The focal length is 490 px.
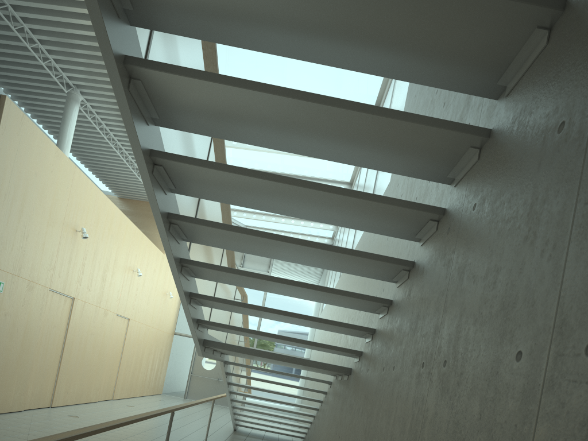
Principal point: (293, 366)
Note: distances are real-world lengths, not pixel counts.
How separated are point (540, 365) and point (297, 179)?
5.45 feet

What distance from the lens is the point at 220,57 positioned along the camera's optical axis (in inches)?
291

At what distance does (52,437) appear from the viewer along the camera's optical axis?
7.65ft

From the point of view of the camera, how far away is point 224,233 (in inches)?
118

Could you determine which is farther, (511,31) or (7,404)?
(7,404)

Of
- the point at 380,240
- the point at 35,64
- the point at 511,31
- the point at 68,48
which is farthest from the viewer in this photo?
the point at 35,64

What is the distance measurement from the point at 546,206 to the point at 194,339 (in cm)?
364

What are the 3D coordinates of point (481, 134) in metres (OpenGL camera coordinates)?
(0.76, 0.94, -1.98)

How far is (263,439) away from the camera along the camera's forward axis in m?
10.2

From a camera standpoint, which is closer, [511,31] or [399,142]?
[511,31]

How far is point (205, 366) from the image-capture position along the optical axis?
54.9 feet

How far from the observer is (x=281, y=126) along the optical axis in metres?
2.21

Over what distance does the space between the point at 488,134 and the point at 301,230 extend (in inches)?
587

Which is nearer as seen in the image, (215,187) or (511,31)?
(511,31)

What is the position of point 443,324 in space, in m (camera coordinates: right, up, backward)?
(0.65, 0.18, -2.12)

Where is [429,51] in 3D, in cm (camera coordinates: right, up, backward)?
(49, 115, -178)

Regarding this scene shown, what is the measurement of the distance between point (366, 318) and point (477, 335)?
2.88 meters

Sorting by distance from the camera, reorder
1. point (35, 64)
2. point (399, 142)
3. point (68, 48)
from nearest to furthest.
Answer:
point (399, 142) < point (68, 48) < point (35, 64)

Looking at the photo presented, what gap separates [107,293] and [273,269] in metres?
7.46

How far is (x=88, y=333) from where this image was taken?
9774 mm

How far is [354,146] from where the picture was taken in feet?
7.43

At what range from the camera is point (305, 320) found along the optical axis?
394 cm

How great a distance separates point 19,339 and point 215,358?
3.53 m
